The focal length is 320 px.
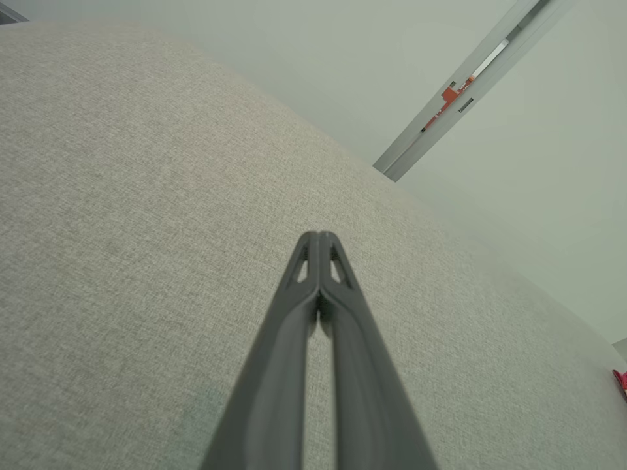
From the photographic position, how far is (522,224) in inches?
32.25

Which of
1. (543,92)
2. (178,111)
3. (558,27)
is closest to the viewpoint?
(178,111)

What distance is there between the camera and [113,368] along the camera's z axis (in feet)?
0.464

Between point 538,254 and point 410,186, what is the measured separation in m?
0.413

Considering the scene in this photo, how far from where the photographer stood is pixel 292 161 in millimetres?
323

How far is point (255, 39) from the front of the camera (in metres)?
0.646

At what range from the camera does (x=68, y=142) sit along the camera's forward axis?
0.195 metres

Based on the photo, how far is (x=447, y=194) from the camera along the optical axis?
800 mm

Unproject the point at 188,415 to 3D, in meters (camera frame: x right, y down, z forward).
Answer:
(-0.058, 0.084, 0.148)

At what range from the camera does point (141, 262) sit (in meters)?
0.174

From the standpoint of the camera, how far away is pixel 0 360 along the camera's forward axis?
0.121 meters

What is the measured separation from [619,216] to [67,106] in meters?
1.081

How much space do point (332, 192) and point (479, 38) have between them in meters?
0.519

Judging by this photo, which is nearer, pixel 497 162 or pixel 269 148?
pixel 269 148

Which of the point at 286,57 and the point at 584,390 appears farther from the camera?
the point at 286,57

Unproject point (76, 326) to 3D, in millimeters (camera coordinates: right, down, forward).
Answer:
(-108, 42, 142)

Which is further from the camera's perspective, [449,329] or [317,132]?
[317,132]

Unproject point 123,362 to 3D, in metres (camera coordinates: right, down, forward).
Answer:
(-0.087, 0.059, 0.145)

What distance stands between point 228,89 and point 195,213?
21.3cm

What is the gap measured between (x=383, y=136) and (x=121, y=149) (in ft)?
2.043

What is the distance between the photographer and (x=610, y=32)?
21.64 inches

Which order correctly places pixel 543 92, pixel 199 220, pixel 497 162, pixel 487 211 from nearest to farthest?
pixel 199 220
pixel 543 92
pixel 497 162
pixel 487 211

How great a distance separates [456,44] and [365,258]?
55.4cm
